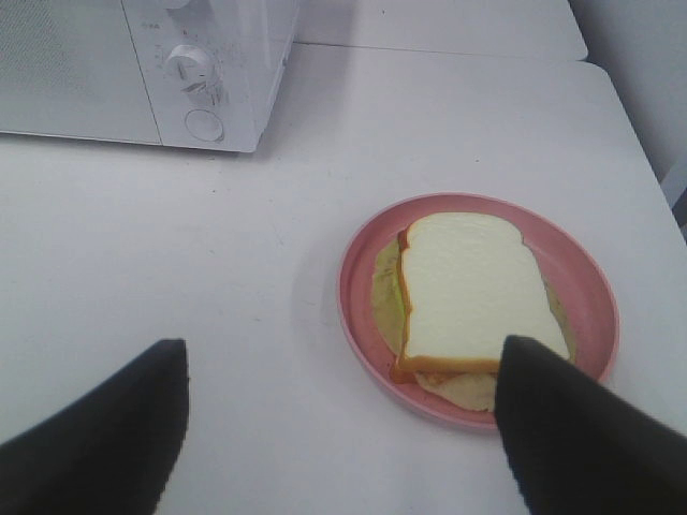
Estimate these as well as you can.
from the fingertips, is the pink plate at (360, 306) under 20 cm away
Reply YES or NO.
NO
